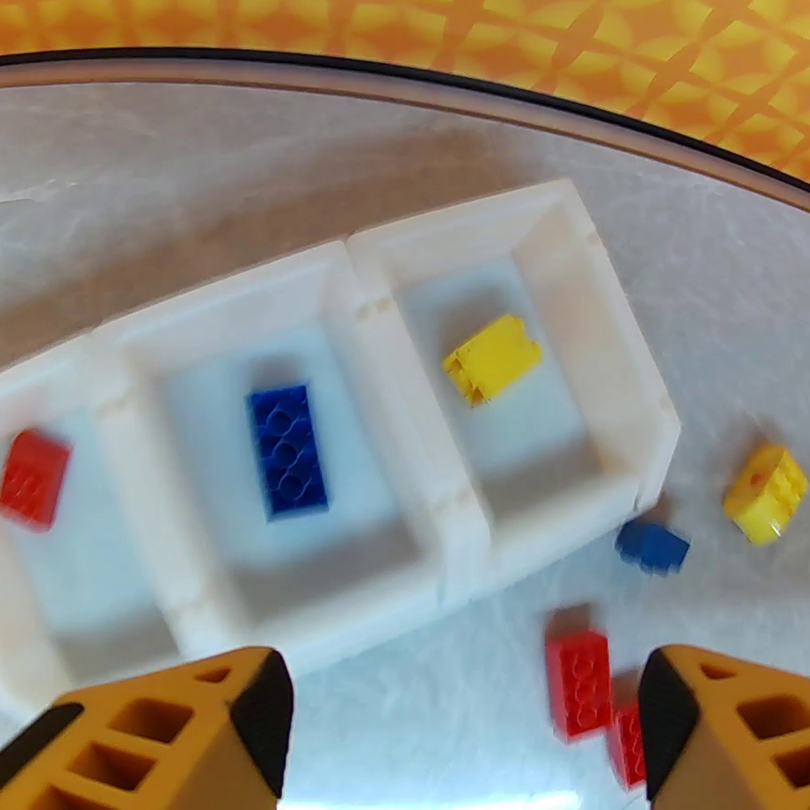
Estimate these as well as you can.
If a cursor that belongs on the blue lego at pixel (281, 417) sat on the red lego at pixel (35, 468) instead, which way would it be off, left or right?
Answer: Left.
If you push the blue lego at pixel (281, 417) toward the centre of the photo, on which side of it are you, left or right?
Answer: Left.
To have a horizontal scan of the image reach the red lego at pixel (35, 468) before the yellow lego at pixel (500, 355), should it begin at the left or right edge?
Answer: Left.
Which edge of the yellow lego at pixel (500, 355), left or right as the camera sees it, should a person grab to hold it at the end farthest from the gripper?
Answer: Right.
